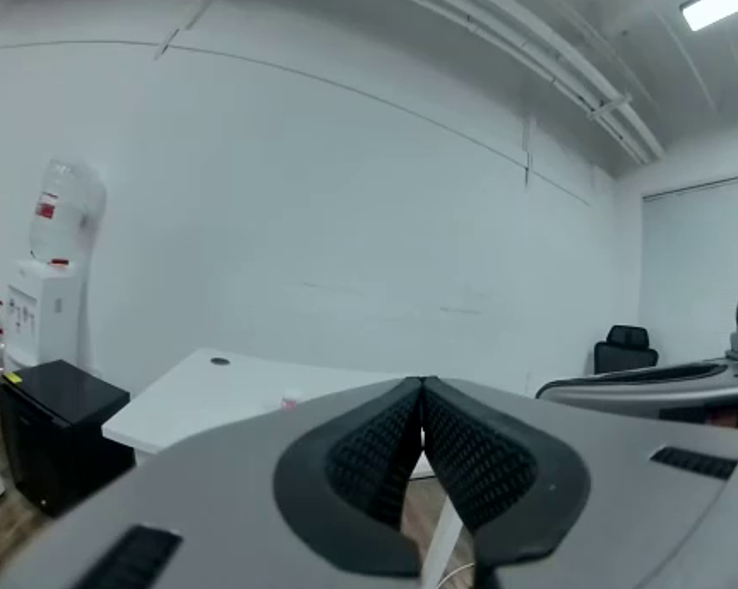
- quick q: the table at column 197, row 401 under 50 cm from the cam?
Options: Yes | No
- No
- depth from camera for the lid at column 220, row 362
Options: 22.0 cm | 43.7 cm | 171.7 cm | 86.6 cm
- 86.6 cm
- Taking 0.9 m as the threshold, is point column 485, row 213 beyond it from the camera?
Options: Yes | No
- Yes
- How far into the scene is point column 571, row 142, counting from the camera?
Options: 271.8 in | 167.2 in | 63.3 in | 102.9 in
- 63.3 in
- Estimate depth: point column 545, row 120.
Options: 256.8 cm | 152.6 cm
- 152.6 cm
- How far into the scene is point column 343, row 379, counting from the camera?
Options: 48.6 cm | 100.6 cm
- 100.6 cm
